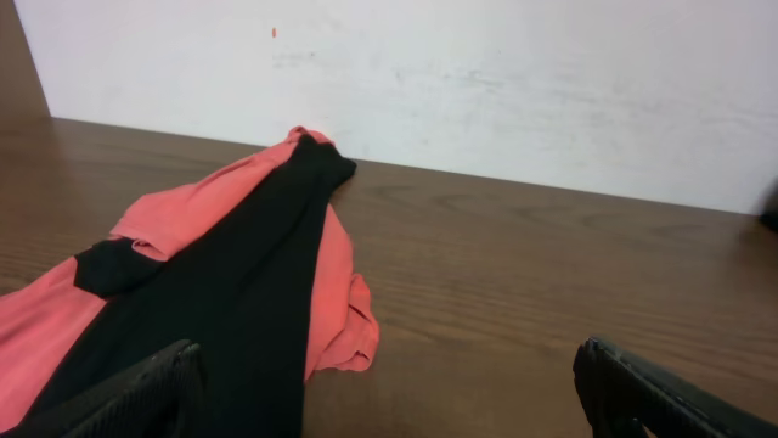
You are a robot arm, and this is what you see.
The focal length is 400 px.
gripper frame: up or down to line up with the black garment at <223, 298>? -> Down.
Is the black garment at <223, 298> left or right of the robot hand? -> Left.
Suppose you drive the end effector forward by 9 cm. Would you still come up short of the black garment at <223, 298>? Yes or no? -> Yes.
